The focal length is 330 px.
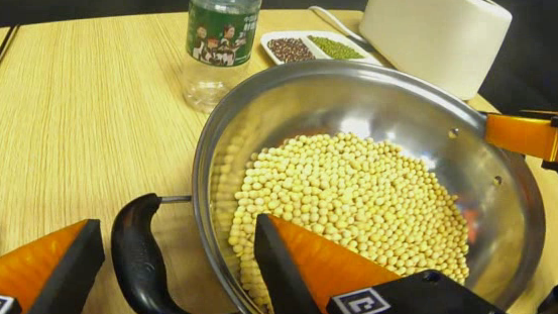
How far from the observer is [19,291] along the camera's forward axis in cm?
7.5

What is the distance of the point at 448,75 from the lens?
0.256 meters

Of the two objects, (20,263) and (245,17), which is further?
(245,17)

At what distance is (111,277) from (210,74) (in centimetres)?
20.5

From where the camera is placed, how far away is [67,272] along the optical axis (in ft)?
0.312

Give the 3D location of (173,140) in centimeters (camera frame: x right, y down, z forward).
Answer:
(-9.0, -1.5, 26.7)

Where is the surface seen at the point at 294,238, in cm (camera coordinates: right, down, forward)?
(0.9, 4.2, 14.3)

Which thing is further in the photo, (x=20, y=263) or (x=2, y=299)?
(x=20, y=263)

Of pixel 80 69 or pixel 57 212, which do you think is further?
pixel 80 69

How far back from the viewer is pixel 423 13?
27.0 centimetres

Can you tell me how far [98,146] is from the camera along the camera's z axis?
0.775 ft

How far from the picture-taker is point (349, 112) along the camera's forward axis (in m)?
0.279

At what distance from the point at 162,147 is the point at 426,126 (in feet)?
0.777

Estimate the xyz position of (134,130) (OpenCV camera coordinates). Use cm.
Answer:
(-12.5, -2.3, 26.0)

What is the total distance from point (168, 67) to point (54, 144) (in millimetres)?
170

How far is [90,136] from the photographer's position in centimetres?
23.9

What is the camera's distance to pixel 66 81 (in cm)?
27.2

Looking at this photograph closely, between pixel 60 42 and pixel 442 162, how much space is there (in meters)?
0.461

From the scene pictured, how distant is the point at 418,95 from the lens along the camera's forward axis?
26.9 cm

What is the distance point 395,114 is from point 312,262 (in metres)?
0.200

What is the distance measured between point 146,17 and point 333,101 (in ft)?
1.073

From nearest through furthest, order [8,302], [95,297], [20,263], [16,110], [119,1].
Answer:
[8,302] < [20,263] < [95,297] < [16,110] < [119,1]

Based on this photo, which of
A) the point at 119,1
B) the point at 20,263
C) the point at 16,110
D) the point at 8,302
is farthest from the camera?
the point at 119,1
